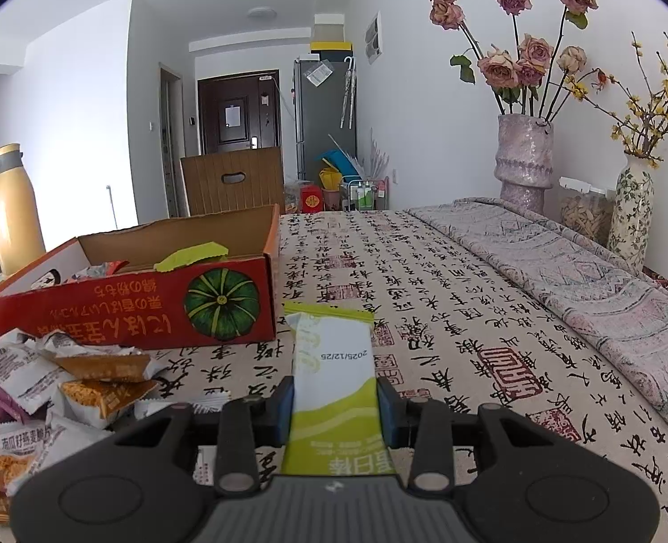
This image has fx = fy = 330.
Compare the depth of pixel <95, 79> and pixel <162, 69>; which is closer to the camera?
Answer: pixel <95, 79>
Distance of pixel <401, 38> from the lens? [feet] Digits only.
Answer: 4.9
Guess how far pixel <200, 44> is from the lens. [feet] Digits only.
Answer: 11.5
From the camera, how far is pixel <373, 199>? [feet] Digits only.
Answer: 6.6
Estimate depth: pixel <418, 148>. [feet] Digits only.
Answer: 5.0
